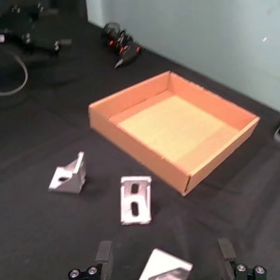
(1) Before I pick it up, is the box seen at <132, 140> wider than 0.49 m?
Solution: no
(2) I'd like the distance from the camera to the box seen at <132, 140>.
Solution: approximately 0.366 m
